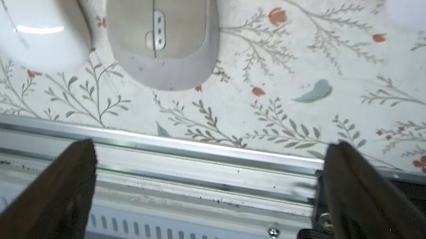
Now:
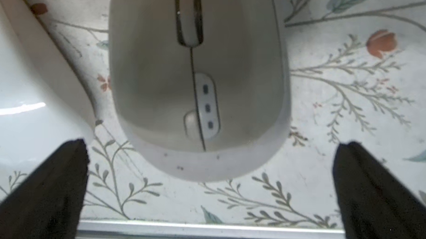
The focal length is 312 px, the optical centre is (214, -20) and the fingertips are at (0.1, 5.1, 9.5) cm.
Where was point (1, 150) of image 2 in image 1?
[29, 52]
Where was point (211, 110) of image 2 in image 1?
[161, 32]
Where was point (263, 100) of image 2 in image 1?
[193, 32]
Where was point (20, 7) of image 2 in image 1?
out of view
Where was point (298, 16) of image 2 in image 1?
out of view
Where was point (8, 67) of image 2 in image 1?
out of view
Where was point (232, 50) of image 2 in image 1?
[178, 0]
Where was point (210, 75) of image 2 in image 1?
[163, 12]
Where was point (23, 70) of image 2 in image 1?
[52, 2]
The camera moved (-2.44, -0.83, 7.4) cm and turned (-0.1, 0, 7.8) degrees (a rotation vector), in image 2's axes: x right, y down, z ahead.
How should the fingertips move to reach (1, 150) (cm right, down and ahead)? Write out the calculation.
Match in image 1: (29, 52)
Lens distortion: small
Without the rotation = (29, 52) rotated by (0.1, 0, -7.8) degrees = (41, 76)
Parallax in y = 76 − 150 = -74 px
Pixels from centre = 76 − (-20) = 96 px
Depth = (focal length × move down − pixels from centre × move ahead) / parallax = (312 × (-0.83) − 96 × 7.4) / (-74) = (-258.96 − 710.4) / (-74) = -969.36 / (-74) = 13.1 cm
Right of the camera ≈ -8.9 cm
Down from the camera ≈ 6.7 cm
From the fingertips = (right, down, depth) − fingertips = (-8.9, 6.7, 13.1) − (0.1, 5.1, 9.5) = (-9.0, 1.6, 3.6) cm
Between the fingers? no
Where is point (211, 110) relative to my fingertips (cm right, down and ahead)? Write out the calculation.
Match in image 1: (161, 32)
Lens distortion: small
Without the rotation = (161, 32) rotated by (0.1, 0, -7.8) degrees = (169, 38)
Parallax in y = 38 − 110 = -72 px
Pixels from centre = 38 − (-20) = 58 px
Depth = (focal length × move down − pixels from centre × move ahead) / parallax = (312 × (-0.83) − 58 × 7.4) / (-72) = (-258.96 − 429.2) / (-72) = -688.16 / (-72) = 9.6 cm
Right of the camera ≈ -0.1 cm
Down from the camera ≈ 3.7 cm
From the fingertips = (right, down, depth) − fingertips = (-0.1, 3.7, 9.6) − (0.1, 5.1, 9.5) = (-0.2, -1.4, 0.1) cm
Between the fingers? maybe
